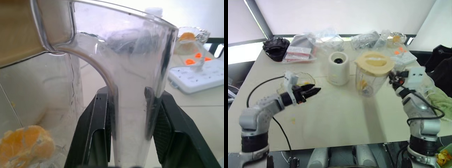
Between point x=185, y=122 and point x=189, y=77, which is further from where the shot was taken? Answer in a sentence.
It's point x=189, y=77.
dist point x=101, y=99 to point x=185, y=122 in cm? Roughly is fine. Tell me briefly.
About 4 centimeters apart.
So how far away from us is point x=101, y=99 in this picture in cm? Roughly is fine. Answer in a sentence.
I'd estimate 7 centimeters.
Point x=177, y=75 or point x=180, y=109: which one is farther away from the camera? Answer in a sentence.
Point x=177, y=75 is the more distant one.
